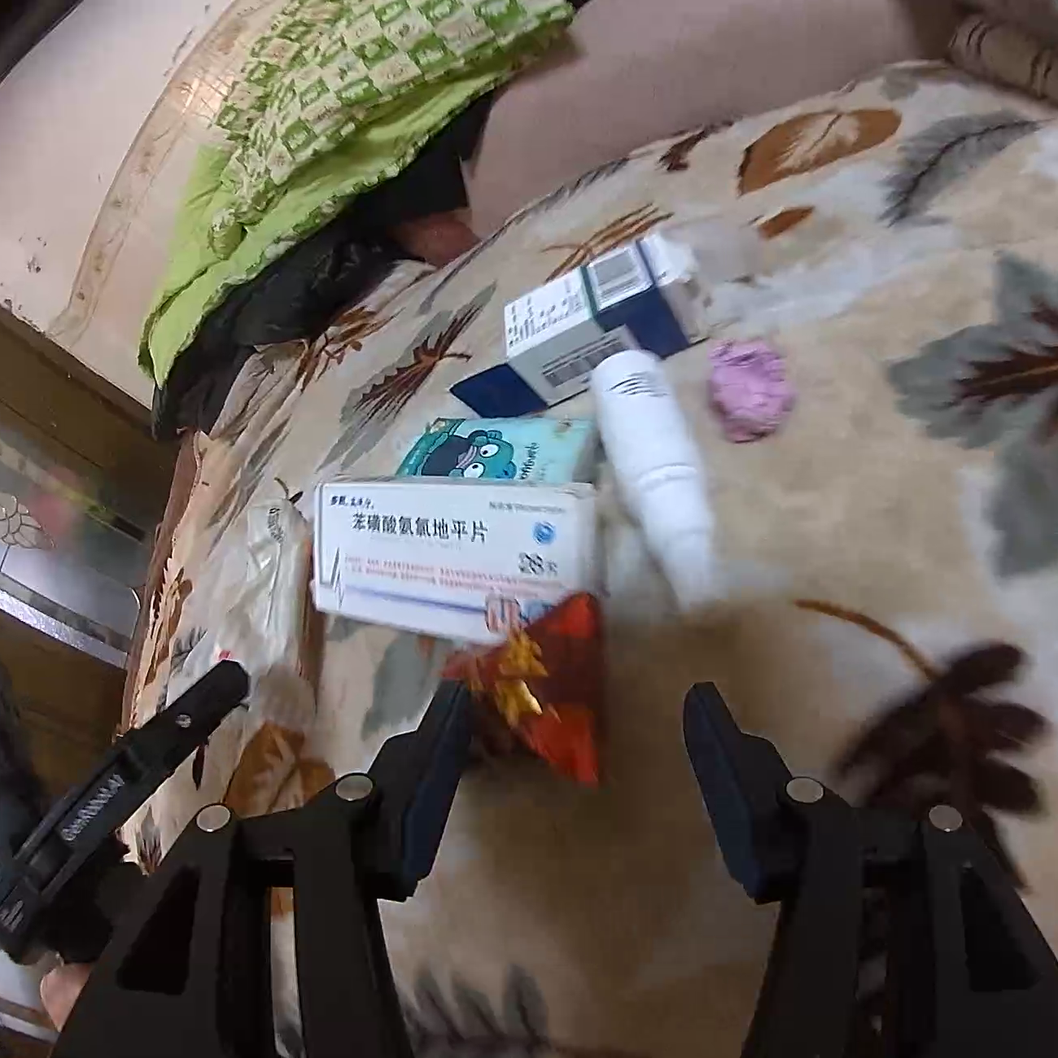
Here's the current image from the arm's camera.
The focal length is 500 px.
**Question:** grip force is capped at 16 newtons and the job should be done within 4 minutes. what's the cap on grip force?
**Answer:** 16 newtons

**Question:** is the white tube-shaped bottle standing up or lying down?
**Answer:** it's lying down on the fabric.

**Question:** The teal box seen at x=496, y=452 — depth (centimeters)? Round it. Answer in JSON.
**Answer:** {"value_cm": 18}

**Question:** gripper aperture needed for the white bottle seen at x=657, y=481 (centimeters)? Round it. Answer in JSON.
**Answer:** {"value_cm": 3}

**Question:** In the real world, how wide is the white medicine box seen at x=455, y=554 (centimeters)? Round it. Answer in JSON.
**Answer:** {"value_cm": 5}

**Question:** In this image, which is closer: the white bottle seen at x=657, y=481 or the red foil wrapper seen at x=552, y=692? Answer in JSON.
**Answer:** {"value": "red foil wrapper"}

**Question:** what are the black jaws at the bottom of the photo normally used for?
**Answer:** gripping and picking things up

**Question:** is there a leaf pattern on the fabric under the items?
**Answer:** yes, there is

